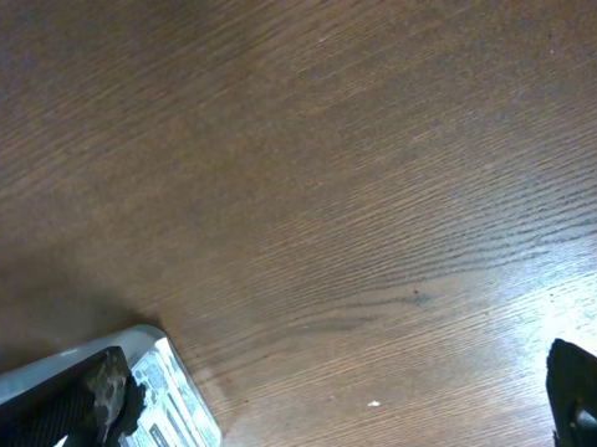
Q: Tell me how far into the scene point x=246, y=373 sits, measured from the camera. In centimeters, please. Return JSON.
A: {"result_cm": 28.7}
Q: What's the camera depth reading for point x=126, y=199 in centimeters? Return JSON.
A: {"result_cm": 26.8}
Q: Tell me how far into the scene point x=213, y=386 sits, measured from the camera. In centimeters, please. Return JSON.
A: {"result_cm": 29.4}
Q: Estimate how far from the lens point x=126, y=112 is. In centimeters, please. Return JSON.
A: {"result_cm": 25.4}
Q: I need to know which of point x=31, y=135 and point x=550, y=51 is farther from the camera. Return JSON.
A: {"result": "point x=31, y=135"}
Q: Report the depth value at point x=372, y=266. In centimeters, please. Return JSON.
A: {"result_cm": 25.4}
